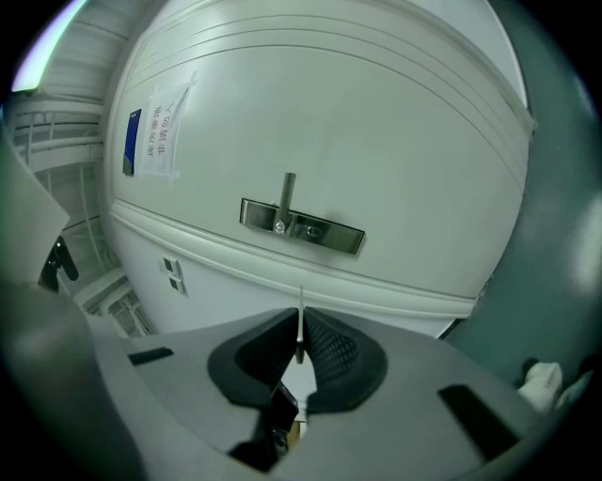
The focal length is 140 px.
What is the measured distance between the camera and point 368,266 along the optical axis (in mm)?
379

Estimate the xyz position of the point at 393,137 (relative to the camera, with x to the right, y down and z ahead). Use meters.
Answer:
(0.210, -0.237, 0.247)

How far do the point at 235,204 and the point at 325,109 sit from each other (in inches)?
12.52

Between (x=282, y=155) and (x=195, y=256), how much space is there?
41.3 centimetres

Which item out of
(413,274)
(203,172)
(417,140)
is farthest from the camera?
(413,274)

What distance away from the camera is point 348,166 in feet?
0.95

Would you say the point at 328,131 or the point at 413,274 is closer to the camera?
the point at 328,131

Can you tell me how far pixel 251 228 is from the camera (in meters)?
0.37

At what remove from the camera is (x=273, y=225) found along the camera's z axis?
0.35 m

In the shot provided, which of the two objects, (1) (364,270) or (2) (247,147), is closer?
(2) (247,147)

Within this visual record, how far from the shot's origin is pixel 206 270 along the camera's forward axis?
455 mm

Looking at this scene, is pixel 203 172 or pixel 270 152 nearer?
pixel 270 152

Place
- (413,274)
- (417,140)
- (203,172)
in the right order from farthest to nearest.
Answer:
(413,274) → (203,172) → (417,140)

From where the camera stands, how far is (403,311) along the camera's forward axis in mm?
404

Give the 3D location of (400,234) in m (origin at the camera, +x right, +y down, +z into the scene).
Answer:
(0.261, -0.018, 0.331)

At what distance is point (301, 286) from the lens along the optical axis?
406 millimetres

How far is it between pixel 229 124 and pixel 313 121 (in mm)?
207

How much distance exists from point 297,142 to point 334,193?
14.3 centimetres

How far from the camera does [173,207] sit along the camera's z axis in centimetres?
37.7

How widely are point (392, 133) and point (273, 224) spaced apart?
36.1 cm

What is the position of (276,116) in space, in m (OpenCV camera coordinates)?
(-0.057, -0.285, 0.262)

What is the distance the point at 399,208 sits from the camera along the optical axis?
1.008 ft

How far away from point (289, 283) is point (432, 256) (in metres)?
0.44
